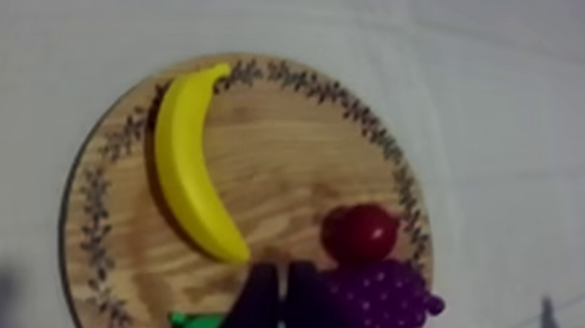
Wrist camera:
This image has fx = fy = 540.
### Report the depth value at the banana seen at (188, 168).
37.0 centimeters

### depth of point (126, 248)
36.9 centimeters

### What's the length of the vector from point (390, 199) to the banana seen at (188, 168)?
20.5 centimeters

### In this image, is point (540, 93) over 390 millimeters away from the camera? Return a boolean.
True

